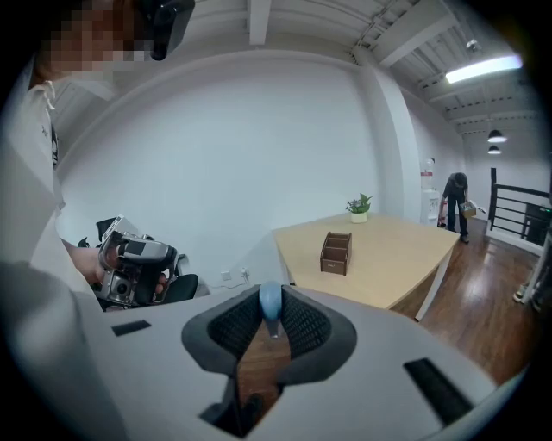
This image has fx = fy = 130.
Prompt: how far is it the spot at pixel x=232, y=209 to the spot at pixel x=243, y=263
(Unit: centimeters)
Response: 52.8 centimeters

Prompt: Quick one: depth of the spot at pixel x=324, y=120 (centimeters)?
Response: 105.6 centimeters

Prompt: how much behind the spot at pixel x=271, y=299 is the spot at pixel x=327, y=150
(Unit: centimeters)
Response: 102.6 centimeters

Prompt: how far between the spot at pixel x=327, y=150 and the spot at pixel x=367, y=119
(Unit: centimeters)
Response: 79.3 centimeters

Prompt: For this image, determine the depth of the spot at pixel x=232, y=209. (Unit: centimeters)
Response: 109.5 centimeters

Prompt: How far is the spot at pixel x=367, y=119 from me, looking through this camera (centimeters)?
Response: 110.9 centimeters

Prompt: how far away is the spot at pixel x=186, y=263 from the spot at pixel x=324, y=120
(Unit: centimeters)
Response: 197.4 centimeters

